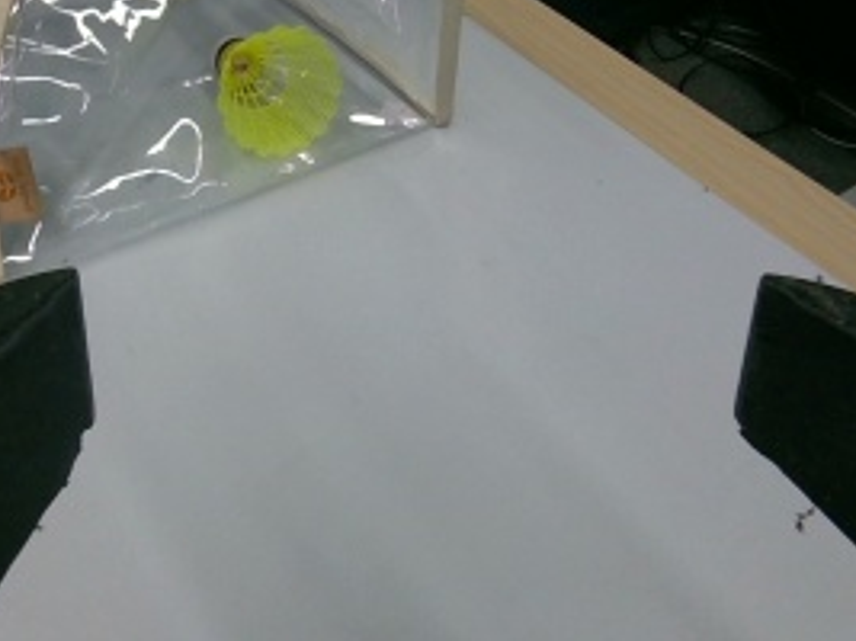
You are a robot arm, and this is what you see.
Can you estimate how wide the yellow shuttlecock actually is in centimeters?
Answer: approx. 6.5cm
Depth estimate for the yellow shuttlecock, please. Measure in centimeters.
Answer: approx. 35.7cm
